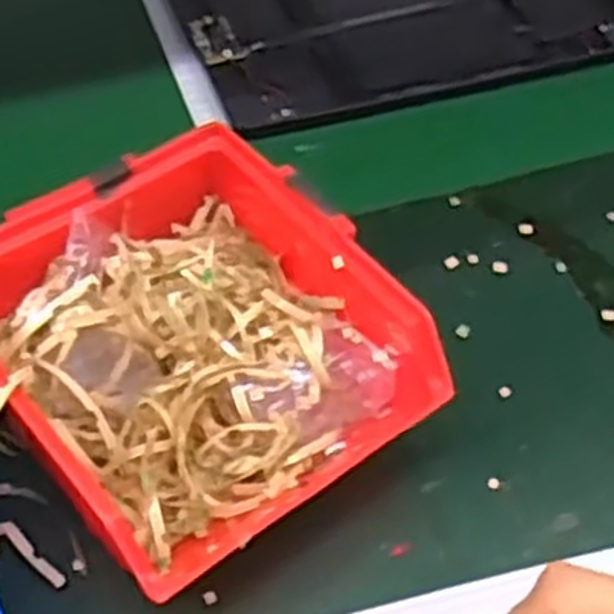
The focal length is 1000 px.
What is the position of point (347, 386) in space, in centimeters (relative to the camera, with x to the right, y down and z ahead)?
(1.4, 2.7, 33.8)

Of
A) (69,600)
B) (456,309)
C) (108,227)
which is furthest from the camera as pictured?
(456,309)

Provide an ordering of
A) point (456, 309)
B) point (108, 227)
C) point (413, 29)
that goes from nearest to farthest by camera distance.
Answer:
point (108, 227) → point (456, 309) → point (413, 29)

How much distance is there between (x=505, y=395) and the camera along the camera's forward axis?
1.239ft

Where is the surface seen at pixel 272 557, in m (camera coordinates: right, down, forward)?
(-0.012, 0.086, 0.336)

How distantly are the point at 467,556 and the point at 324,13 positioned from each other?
1.096ft

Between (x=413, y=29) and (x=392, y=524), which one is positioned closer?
(x=392, y=524)

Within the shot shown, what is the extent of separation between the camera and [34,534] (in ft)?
1.089

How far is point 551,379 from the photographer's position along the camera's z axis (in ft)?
1.254

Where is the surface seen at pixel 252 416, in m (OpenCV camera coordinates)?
(-0.018, 0.037, 0.339)

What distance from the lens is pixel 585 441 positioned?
1.193 ft

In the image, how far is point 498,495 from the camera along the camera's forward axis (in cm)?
34.9

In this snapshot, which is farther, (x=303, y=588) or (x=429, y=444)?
(x=429, y=444)

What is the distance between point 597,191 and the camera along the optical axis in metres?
0.441

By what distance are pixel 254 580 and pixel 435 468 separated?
77mm

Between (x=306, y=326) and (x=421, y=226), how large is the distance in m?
0.114

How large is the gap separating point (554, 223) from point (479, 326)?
0.221 ft

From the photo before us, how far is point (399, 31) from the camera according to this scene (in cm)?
54.1

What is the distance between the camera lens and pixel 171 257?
0.358 metres

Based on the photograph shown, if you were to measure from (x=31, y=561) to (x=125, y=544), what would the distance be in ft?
0.210

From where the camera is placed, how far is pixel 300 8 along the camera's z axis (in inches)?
21.95

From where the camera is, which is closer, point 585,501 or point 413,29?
point 585,501

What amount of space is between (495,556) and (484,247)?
0.143 metres
